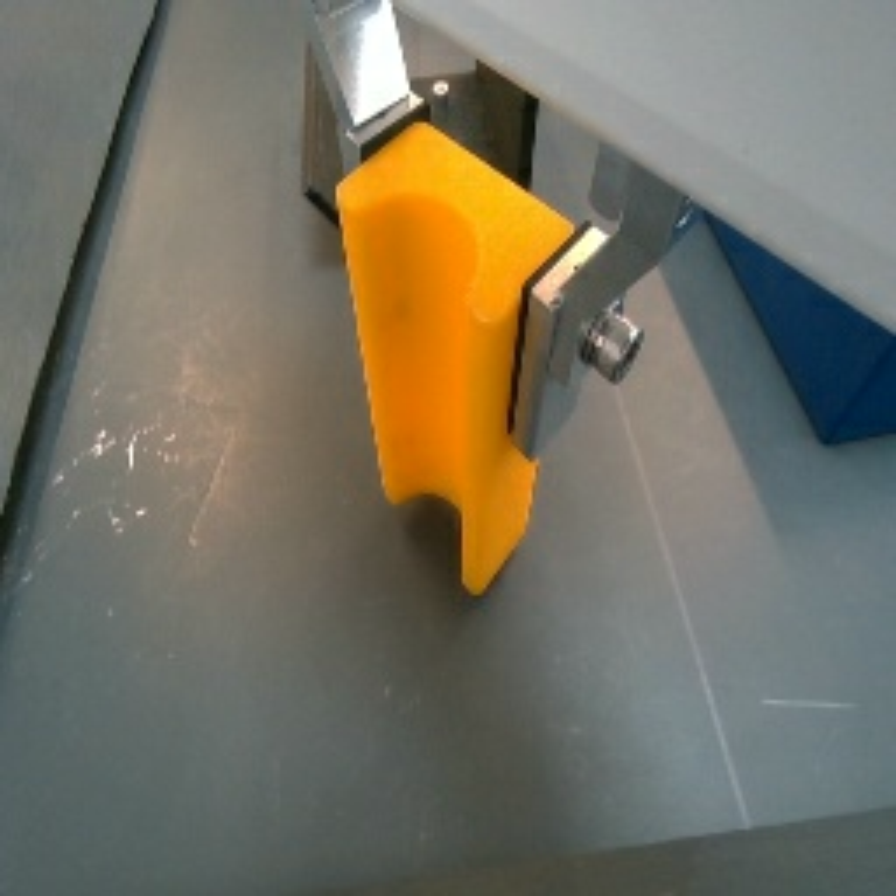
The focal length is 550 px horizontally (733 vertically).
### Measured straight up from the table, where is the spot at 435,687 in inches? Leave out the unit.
0.0

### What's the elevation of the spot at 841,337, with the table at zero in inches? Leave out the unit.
1.2

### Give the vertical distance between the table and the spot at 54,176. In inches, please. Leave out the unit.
0.9

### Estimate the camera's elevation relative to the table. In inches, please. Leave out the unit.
7.2

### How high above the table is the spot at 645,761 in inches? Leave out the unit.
0.0

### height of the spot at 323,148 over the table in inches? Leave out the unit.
1.2

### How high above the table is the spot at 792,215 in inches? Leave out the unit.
5.6

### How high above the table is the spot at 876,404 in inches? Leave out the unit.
0.7

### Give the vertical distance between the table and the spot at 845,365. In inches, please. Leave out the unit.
1.0

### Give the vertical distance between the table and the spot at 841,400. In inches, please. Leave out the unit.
0.7

